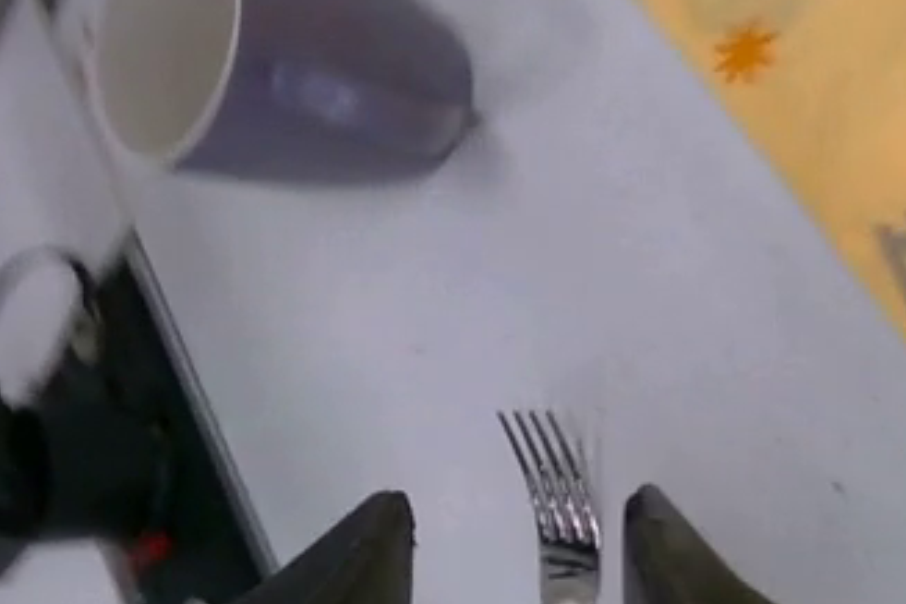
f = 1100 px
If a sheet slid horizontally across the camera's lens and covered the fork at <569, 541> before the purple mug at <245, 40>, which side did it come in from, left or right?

Right

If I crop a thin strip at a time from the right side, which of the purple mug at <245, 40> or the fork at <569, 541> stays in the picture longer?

The purple mug

